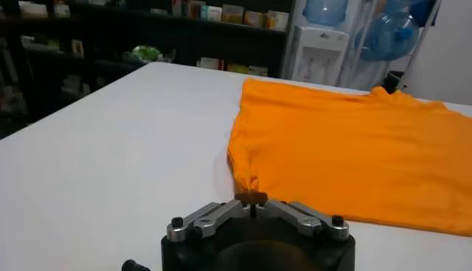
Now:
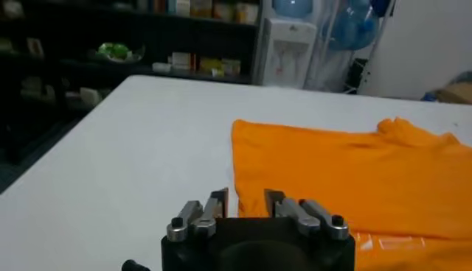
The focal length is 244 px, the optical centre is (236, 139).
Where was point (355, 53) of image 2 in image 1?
[391, 64]
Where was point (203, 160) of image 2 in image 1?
[211, 136]
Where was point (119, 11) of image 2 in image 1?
[154, 15]
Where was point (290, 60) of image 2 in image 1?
[320, 67]
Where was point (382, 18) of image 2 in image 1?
[422, 28]
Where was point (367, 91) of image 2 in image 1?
hidden
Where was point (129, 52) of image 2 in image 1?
[160, 55]
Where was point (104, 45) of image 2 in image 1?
[138, 47]
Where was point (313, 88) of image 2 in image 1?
hidden
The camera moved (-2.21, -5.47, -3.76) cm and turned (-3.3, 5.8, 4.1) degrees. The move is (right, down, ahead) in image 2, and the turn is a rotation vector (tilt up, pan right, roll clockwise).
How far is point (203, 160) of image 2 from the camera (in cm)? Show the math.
Same point in image 1: (211, 136)
Lens distortion: small
Corrected for the turn = (211, 136) rotated by (3.3, -5.8, -4.1) degrees = (185, 124)
Parallax in y = 124 - 160 = -36 px
Pixels from centre = 124 - 139 = -15 px
Depth = (focal length * move down - pixels from centre * move ahead) / parallax = (244 * (-5.47) - (-15) * (-3.76)) / (-36) = (-1334.68 - 56.4) / (-36) = -1391.08 / (-36) = 38.6 cm
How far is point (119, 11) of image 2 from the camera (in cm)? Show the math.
Same point in image 1: (154, 15)
Lens distortion: small
Corrected for the turn = (154, 15) rotated by (3.3, -5.8, -4.1) degrees = (112, -1)
Parallax in y = -1 - 11 = -12 px
Pixels from centre = -1 - 139 = -140 px
Depth = (focal length * move down - pixels from centre * move ahead) / parallax = (244 * (-5.47) - (-140) * (-3.76)) / (-12) = (-1334.68 - 526.4) / (-12) = -1861.08 / (-12) = 155.1 cm
